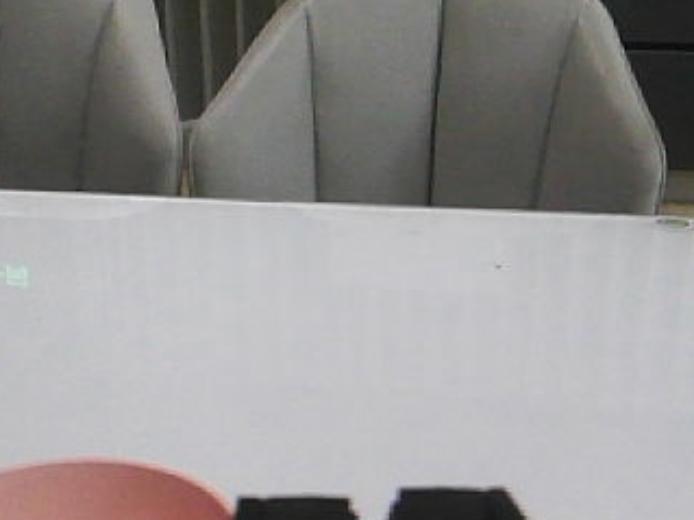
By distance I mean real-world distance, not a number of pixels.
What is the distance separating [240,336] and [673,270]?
317mm

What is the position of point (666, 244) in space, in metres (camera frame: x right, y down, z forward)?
(0.240, -0.011, 0.807)

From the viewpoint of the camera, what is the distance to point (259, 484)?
49.1cm

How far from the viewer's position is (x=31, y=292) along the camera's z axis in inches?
28.00

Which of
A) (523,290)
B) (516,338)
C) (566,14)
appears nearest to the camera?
(516,338)

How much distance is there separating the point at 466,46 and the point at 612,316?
54.8 cm

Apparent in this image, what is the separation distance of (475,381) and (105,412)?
20.1 centimetres

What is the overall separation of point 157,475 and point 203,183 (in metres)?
0.730

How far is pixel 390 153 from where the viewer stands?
117.7 cm

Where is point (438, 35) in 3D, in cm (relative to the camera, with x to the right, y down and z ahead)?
(10.0, -24.6, 118.2)

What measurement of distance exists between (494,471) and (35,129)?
85.8cm

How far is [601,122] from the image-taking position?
3.466 ft

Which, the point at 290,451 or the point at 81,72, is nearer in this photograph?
the point at 290,451

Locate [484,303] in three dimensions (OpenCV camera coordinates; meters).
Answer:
(0.090, 0.029, 0.701)

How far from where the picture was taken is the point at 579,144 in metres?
1.075

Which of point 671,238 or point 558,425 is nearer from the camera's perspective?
point 558,425

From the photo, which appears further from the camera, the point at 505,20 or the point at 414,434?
the point at 505,20

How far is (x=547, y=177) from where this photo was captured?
3.645 ft

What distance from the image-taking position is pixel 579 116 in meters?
1.078

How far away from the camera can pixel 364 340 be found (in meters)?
0.644

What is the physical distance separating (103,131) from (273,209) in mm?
348

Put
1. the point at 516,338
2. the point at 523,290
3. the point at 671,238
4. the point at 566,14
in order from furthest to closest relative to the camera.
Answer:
the point at 566,14, the point at 671,238, the point at 523,290, the point at 516,338

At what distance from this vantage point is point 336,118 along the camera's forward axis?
116.5cm
